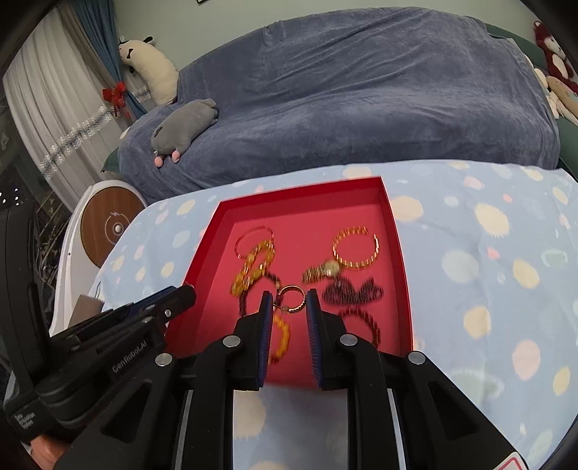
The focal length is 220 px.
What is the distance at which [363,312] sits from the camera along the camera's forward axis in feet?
0.69

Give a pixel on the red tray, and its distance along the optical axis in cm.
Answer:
[400,275], 18.7 cm

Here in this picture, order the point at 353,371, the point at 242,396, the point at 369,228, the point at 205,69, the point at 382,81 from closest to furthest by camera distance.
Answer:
the point at 353,371, the point at 242,396, the point at 369,228, the point at 382,81, the point at 205,69

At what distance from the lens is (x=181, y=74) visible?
1.13 meters

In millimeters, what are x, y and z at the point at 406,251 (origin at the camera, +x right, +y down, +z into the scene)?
(138, 9, 239)

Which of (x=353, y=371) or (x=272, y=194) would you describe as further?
(x=272, y=194)

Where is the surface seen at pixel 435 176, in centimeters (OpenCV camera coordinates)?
(24.1, -11.1, 30.3)

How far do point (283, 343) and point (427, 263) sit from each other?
0.18 m

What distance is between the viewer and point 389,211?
8.97 inches

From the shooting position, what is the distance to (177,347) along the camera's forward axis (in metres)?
0.22

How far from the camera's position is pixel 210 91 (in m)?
1.12

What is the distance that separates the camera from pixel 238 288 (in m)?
0.28

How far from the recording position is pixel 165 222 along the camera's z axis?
46.7 centimetres

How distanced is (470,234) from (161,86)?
1944 mm

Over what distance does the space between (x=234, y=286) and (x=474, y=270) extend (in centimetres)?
29.6

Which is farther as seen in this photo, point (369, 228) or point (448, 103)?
point (448, 103)

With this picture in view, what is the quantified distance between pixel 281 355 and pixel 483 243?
27.4cm

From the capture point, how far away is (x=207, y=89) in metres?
1.12
